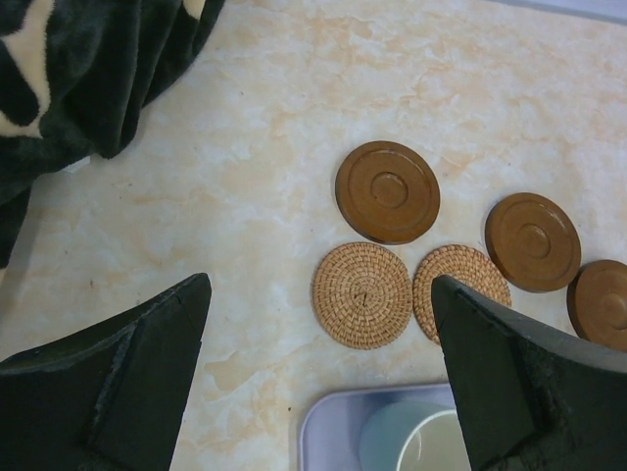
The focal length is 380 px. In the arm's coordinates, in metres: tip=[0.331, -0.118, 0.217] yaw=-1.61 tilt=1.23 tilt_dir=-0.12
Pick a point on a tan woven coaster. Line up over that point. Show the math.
Tan woven coaster: pixel (362, 284)
Where the gripper would land: (274, 336)
Gap right in the picture ≈ 0.079 m
Gap up in the picture ≈ 0.048 m
Picture right, in the arm's axes = (cos(yaw), sin(yaw)) = (cos(-1.61), sin(-1.61)) = (-0.039, -0.999)
Picture up, in the arm's axes = (-sin(yaw), cos(yaw)) = (0.999, -0.039)
Move = gap right × picture right + gap up × picture up = 0.079 × (-0.039, -0.999) + 0.048 × (0.999, -0.039) = (0.045, -0.081) m
Goal = tip + move = (0.331, -0.118) + (0.045, -0.081) = (0.376, -0.199) m
Length of the move = √(0.045² + (-0.081)²) = 0.093 m
Already lined up (within 0.02 m)? 0.093 ≥ 0.02, so no
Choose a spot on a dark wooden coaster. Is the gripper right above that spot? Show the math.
Dark wooden coaster: pixel (598, 294)
Where the gripper would land: (274, 336)
Gap right in the picture ≈ 0.341 m
Gap up in the picture ≈ 0.047 m
Picture right, in the arm's axes = (cos(yaw), sin(yaw)) = (cos(-1.61), sin(-1.61)) = (-0.039, -0.999)
Picture up, in the arm's axes = (-sin(yaw), cos(yaw)) = (0.999, -0.039)
Move = gap right × picture right + gap up × picture up = 0.341 × (-0.039, -0.999) + 0.047 × (0.999, -0.039) = (0.034, -0.342) m
Goal = tip + move = (0.331, -0.118) + (0.034, -0.342) = (0.365, -0.460) m
Length of the move = √(0.034² + (-0.342)²) = 0.344 m
Lined up (within 0.02 m)? 0.344 ≥ 0.02, so no
